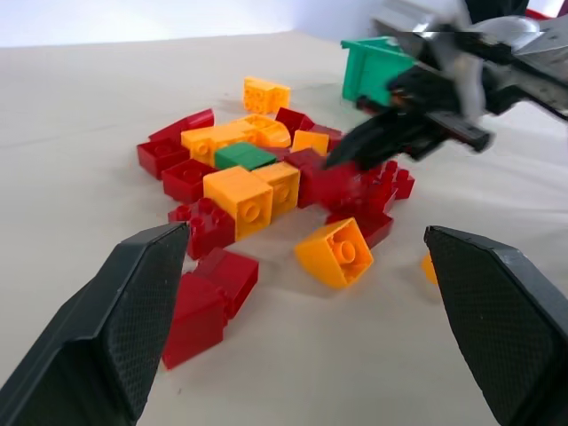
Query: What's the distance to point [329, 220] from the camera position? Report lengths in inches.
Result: It's 9.4 inches away.
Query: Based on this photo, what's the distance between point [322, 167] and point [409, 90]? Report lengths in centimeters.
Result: The distance is about 7.5 centimeters.
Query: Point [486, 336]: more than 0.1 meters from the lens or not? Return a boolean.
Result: False
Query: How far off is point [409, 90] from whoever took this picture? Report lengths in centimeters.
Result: It's 22.5 centimeters away.
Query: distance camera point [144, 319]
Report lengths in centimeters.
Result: Somewhere near 7.3 centimeters.
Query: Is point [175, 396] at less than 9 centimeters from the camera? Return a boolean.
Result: False
